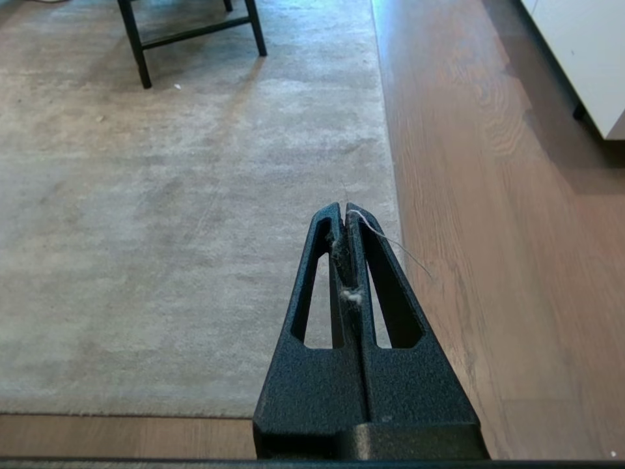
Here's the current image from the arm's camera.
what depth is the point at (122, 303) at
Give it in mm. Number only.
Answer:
873
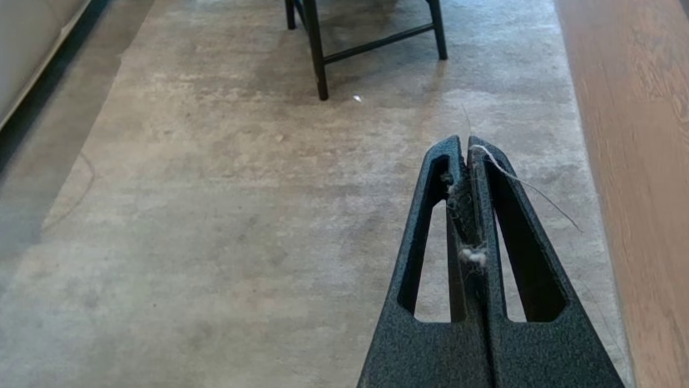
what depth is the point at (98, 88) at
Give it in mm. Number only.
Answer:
1795
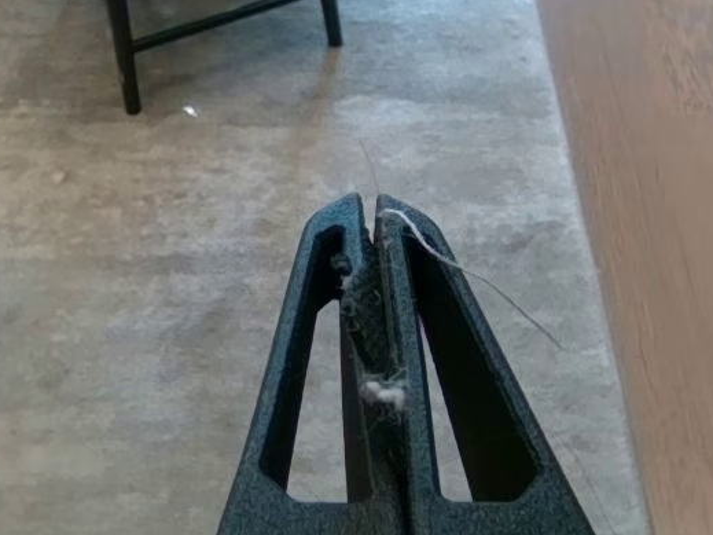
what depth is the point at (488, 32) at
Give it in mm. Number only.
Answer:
1697
